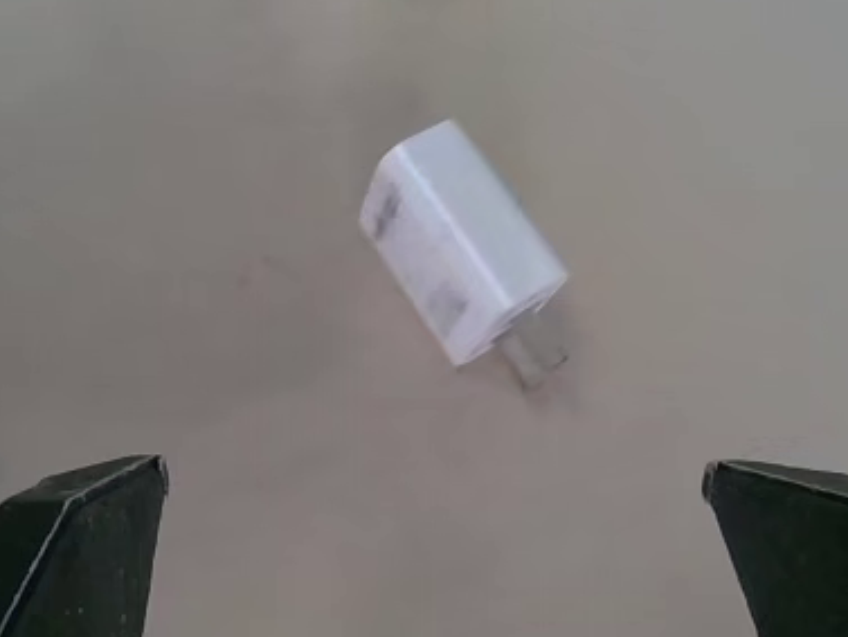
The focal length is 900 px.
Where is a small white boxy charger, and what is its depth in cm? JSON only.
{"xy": [446, 223], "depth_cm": 20.0}
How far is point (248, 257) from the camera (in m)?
0.217
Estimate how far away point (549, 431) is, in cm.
21.9
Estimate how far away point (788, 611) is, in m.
0.087
